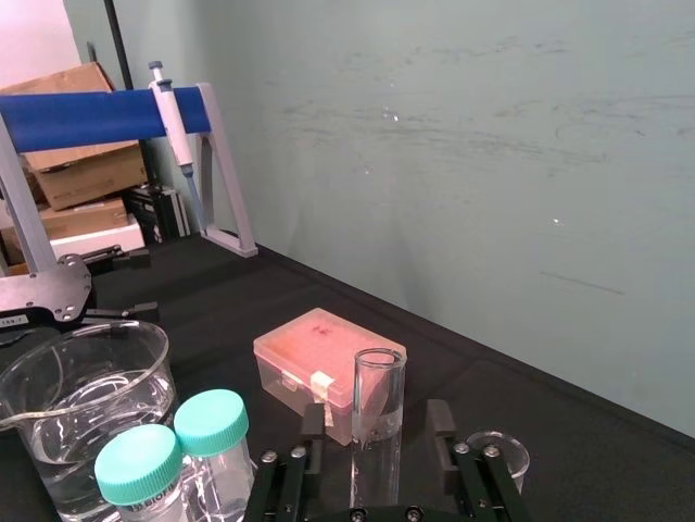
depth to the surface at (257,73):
1090 mm
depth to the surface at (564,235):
641 mm
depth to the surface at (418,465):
324 mm
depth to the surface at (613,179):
567 mm
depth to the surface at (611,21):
515 mm
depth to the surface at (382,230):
932 mm
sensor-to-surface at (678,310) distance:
559 mm
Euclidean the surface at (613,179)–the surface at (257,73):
876 mm
